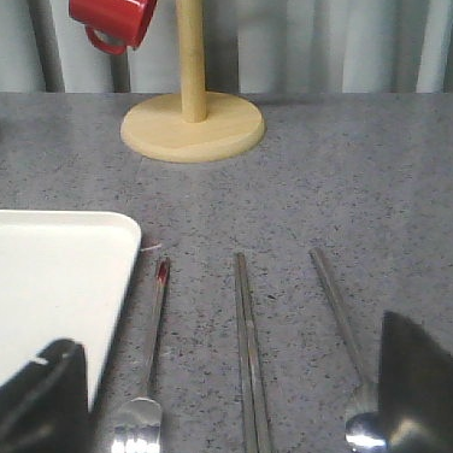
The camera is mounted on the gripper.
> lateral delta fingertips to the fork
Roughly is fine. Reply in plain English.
Probably 2 in left.
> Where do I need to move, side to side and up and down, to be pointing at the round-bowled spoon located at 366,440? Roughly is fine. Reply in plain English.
3 in right and 6 in down, roughly.
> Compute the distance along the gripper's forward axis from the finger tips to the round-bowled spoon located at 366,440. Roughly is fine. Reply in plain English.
Around 6 in to go.
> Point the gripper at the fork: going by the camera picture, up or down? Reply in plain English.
Shift down.
